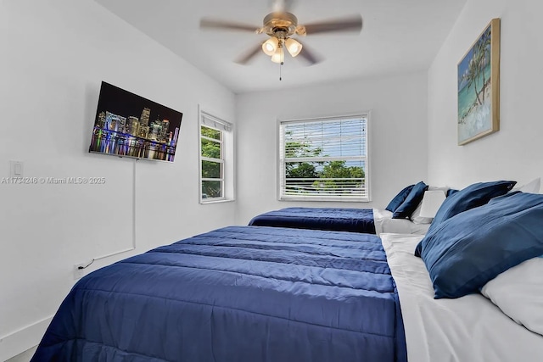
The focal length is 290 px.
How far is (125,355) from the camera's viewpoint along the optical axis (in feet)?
3.49

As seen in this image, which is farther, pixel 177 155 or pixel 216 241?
pixel 177 155

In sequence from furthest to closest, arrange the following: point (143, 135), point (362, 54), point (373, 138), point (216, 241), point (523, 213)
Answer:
point (373, 138), point (362, 54), point (143, 135), point (216, 241), point (523, 213)

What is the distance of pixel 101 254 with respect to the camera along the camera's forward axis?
8.54 ft

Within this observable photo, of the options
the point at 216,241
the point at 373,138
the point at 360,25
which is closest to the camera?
the point at 216,241

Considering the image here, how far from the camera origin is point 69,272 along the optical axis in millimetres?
2305

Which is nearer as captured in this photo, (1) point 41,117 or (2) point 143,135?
(1) point 41,117

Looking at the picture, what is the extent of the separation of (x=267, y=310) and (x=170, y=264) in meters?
0.59

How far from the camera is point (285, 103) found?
4883 millimetres

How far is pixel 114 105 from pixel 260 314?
2.35 meters

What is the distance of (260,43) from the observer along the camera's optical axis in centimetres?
265

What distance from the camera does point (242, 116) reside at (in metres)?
5.14

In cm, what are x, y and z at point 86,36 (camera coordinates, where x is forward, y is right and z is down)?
(248, -159, -123)

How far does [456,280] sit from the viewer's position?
2.93ft

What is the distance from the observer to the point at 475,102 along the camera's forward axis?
224 cm

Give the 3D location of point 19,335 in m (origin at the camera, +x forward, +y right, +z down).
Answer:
(1.96, -1.71, 1.04)

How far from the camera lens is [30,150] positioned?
2055 millimetres

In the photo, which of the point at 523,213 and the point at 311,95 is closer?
the point at 523,213

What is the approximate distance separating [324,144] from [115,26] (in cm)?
323

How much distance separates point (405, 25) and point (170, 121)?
2668mm

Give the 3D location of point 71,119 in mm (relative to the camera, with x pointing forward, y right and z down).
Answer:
(2346, -1620, -502)

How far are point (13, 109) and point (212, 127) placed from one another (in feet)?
9.00

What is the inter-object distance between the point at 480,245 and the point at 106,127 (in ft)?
8.88
